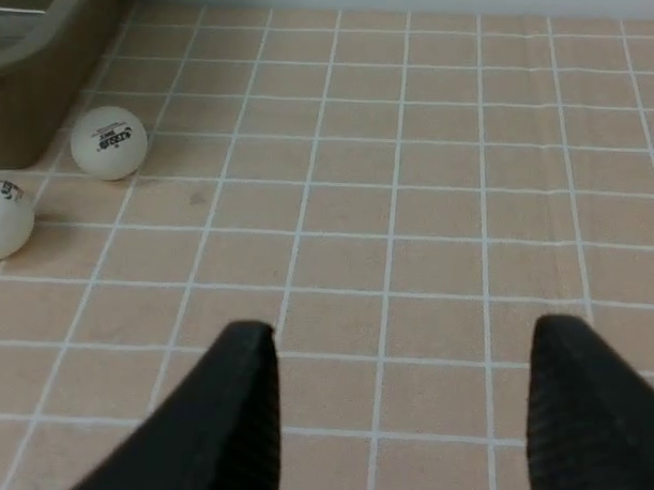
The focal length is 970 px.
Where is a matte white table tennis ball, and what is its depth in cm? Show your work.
Pixel: (107, 132)
Endpoints: (70, 143), (147, 143)
Span in pixels = 147 - 70 = 77 px
True span ≈ 3.9 cm
Distance from the camera = focal length × true span / span in pixels = 970 × 3.9 / 77 = 49.1 cm
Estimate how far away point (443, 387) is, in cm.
42.2
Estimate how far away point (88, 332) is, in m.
0.45
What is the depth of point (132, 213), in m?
0.51
